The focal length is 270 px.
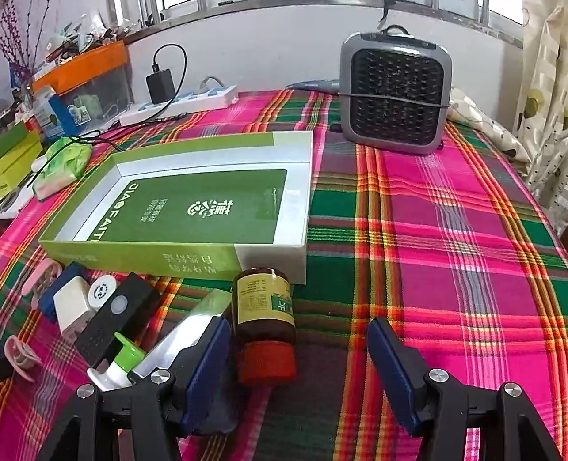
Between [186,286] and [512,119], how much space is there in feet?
2.717

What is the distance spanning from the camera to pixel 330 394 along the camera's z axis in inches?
4.47

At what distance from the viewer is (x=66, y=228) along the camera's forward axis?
20.7 centimetres

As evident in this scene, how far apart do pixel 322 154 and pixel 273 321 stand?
20.7 centimetres

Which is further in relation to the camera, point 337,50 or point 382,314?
point 337,50

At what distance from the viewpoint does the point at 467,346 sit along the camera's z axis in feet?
0.389

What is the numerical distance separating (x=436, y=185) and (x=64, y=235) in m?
0.366

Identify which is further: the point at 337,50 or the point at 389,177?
the point at 337,50

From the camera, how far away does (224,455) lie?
0.307ft

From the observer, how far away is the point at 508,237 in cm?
17.5

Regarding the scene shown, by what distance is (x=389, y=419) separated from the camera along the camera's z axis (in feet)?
0.327

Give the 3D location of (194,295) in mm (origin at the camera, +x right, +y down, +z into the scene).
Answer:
(-58, 41, 164)

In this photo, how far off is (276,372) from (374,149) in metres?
0.252

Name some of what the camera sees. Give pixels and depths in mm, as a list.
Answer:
- silver tube (186, 337): 122 mm
- red cap (267, 363): 105 mm
- box lid (192, 261): 158 mm
- grey fan heater (396, 93): 229 mm

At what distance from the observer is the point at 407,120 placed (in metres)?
0.242

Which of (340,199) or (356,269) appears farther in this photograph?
(340,199)

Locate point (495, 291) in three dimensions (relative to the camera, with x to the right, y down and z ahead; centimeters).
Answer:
(14.4, 3.9, 14.1)

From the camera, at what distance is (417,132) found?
9.67 inches
